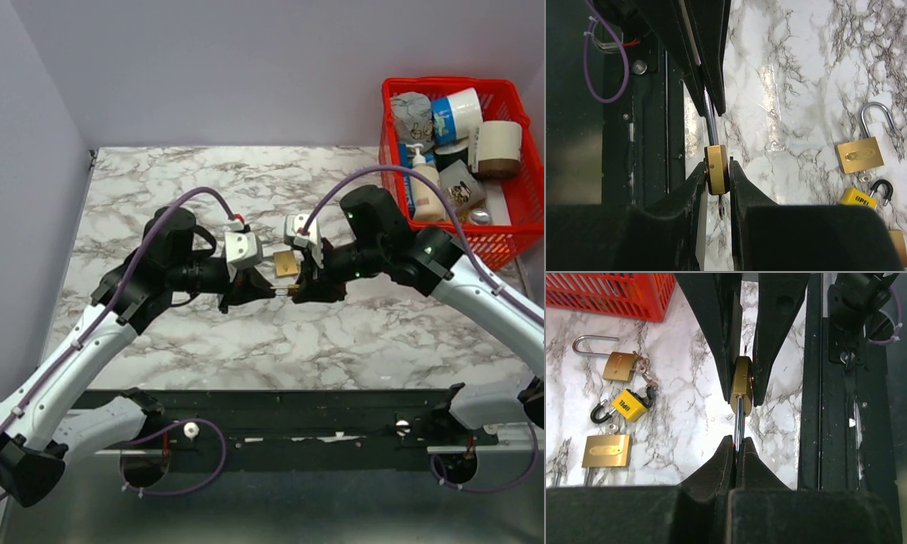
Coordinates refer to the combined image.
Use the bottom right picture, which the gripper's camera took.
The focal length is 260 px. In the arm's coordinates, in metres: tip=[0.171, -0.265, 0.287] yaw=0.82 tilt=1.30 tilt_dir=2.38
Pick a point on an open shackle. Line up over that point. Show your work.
Open shackle: pixel (594, 353)
Spot straight below the gripper: (738, 443)
Offset right in the picture ≈ -0.272 m
Offset up in the picture ≈ 0.244 m
Picture right, in the arm's axes = (cos(yaw), sin(yaw)) = (cos(0.82), sin(0.82)) = (0.682, 0.731)
Picture up, in the arm's axes = (-sin(yaw), cos(yaw)) = (-0.731, 0.682)
Move = offset right × picture right + offset up × picture up = -0.272 × (0.682, 0.731) + 0.244 × (-0.731, 0.682) = (-0.364, -0.032) m
Goal = tip + move = (0.171, -0.265) + (-0.364, -0.032) = (-0.193, -0.297) m
Length of the move = √((-0.364)² + (-0.032)²) = 0.365 m
Already lined up (within 0.02 m)? 0.365 ≥ 0.02, so no
